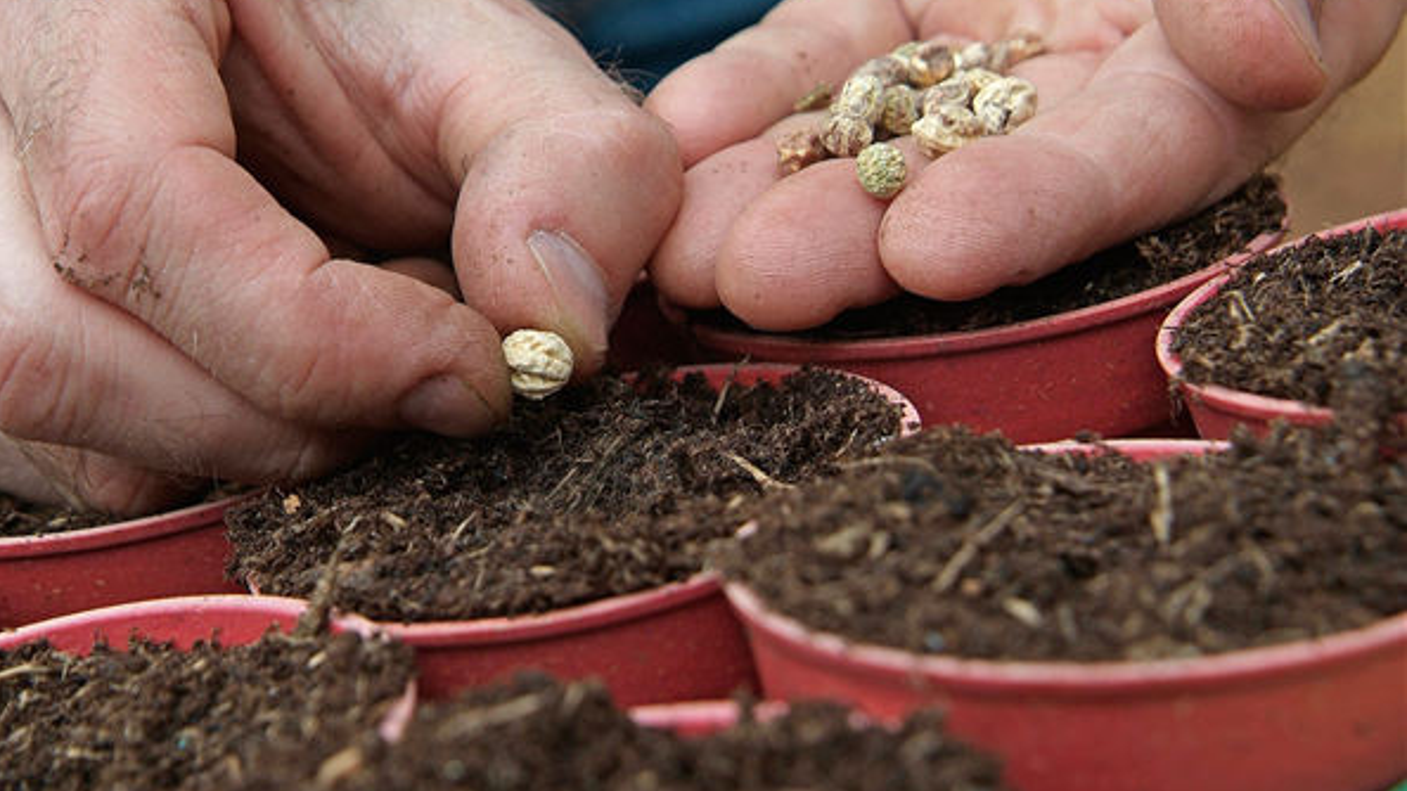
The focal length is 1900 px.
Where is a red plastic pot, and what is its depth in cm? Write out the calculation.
Pixel: (1012, 365)
Opposite edges: (704, 346), (1277, 238)
Span in the image = √((1277 − 704)² + (346 − 238)²) = 583 px
True span ≈ 7.2 cm
Distance from the camera = focal length × true span ÷ span in the image = 1900 × 7.2 ÷ 583 = 23.5 cm
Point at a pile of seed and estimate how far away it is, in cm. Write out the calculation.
Pixel: (915, 107)
Opposite edges: (780, 155), (1043, 50)
Span in the image = √((1043 − 780)² + (155 − 50)²) = 283 px
True span ≈ 3.9 cm
Distance from the camera = focal length × true span ÷ span in the image = 1900 × 3.9 ÷ 283 = 26.2 cm
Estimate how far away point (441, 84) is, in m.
0.252
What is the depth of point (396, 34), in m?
0.256
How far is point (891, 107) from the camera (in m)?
0.266
